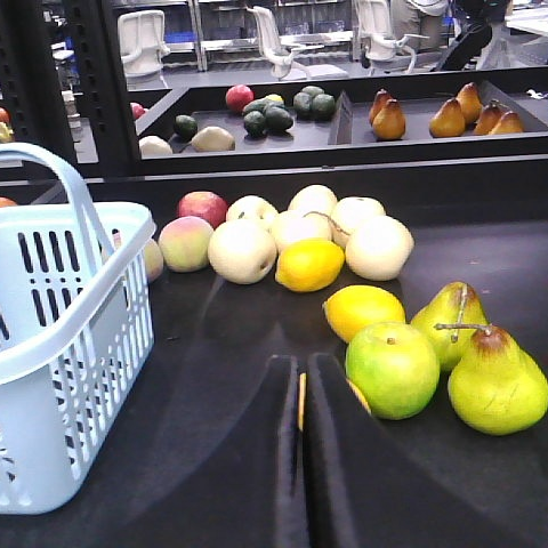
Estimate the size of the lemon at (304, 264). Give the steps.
Real size ≈ 7.9 cm
Edges: (277, 264), (341, 264)
Size in pixels = 341 - 277 = 64 px
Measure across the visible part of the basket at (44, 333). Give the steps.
Real size ≈ 25.7 cm
Edges: (44, 151), (44, 510)
Size in pixels = 510 - 151 = 359 px
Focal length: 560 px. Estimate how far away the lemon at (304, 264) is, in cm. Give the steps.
Distance = focal length * real size / size in pixels = 560 * 7.9 / 64 = 69.1 cm
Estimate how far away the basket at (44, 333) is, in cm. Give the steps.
Distance = focal length * real size / size in pixels = 560 * 25.7 / 359 = 40.1 cm
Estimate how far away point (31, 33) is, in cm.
91.0
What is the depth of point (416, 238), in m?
0.823
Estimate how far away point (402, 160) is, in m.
1.013
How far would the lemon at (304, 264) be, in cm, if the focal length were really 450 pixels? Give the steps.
Distance = focal length * real size / size in pixels = 450 * 7.9 / 64 = 55.5 cm
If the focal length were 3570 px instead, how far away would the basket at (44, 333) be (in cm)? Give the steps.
Distance = focal length * real size / size in pixels = 3570 * 25.7 / 359 = 255.6 cm
